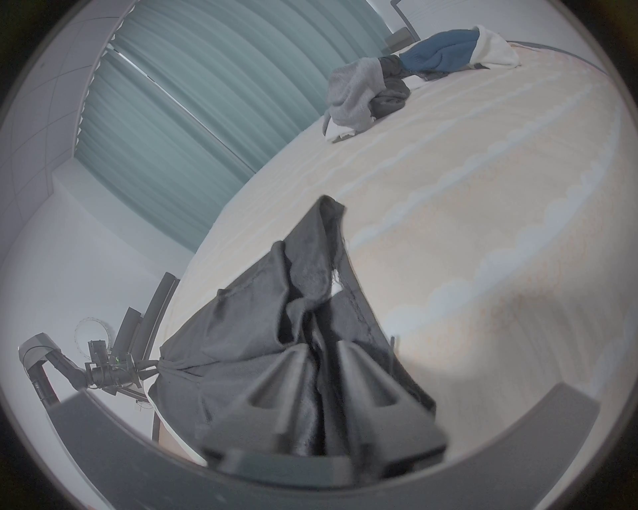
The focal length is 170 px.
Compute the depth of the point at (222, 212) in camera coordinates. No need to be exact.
1199 millimeters
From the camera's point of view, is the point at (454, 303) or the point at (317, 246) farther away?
the point at (317, 246)
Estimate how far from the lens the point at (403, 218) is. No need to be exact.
120 millimeters
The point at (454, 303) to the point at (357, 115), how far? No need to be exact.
317 millimeters
